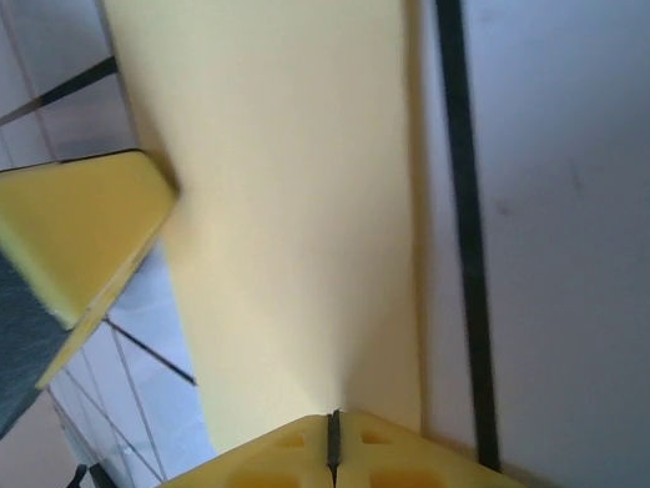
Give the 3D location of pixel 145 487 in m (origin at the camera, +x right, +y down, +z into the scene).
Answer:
(-0.119, 0.161, 0.318)

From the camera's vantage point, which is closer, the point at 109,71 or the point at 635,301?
the point at 635,301

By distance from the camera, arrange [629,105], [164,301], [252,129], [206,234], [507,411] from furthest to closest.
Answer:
[164,301] → [206,234] → [252,129] → [507,411] → [629,105]

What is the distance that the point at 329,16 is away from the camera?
0.068 metres

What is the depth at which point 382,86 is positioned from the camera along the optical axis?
6.5cm

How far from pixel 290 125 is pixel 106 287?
0.193ft

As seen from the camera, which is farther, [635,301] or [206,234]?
[206,234]

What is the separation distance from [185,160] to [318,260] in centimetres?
4.7

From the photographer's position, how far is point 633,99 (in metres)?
0.044

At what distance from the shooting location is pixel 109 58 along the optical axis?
0.424 feet

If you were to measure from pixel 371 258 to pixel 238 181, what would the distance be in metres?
0.036

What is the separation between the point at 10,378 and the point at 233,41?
0.086m

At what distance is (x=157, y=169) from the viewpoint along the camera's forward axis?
0.423 ft

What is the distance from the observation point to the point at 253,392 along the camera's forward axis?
130mm

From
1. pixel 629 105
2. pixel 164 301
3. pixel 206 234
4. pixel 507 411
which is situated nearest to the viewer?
pixel 629 105

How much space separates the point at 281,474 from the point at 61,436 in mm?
702

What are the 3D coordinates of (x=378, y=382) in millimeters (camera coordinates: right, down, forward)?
(10, 25, 87)

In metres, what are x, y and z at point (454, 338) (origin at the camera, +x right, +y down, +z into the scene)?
(0.019, 0.014, 0.070)

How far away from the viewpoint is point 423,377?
0.254 feet

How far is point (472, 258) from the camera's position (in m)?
0.063

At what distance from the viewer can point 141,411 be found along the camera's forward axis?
0.243 metres

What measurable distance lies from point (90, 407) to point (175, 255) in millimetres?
310

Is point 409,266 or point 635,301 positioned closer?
point 635,301
